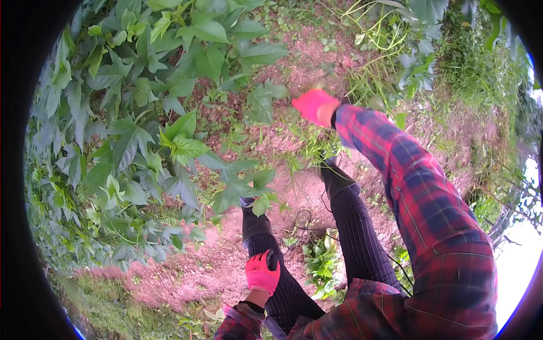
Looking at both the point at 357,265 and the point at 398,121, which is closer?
the point at 357,265

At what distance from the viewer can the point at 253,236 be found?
2.073ft

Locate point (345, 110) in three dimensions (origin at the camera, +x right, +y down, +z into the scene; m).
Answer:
(0.116, -0.121, 0.329)

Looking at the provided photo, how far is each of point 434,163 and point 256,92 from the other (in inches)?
14.85

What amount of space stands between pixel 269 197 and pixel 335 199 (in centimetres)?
24.4

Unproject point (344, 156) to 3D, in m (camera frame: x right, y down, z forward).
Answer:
(0.292, -0.067, 0.892)

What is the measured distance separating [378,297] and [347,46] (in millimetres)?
689

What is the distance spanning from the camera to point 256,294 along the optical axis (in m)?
0.371

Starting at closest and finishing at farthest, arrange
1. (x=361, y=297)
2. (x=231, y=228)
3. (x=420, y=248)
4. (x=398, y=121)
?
1. (x=420, y=248)
2. (x=361, y=297)
3. (x=398, y=121)
4. (x=231, y=228)

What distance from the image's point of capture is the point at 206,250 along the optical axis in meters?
0.917

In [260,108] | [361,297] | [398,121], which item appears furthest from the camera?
[398,121]

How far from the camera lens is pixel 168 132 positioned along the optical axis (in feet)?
0.803

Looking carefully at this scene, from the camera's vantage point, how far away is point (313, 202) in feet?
3.075

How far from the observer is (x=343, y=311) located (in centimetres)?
19.1

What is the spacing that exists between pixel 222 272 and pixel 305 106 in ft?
3.618

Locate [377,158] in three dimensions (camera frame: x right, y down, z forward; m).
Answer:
(0.150, -0.019, 0.268)

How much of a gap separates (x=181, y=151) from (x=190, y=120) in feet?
0.188

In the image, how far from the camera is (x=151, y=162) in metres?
0.268

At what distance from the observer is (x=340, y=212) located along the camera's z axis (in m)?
0.545

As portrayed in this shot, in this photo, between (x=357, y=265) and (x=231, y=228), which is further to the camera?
(x=231, y=228)

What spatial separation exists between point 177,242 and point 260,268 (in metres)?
0.506

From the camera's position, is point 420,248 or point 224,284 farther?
point 224,284

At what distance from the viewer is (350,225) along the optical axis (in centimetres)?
44.8
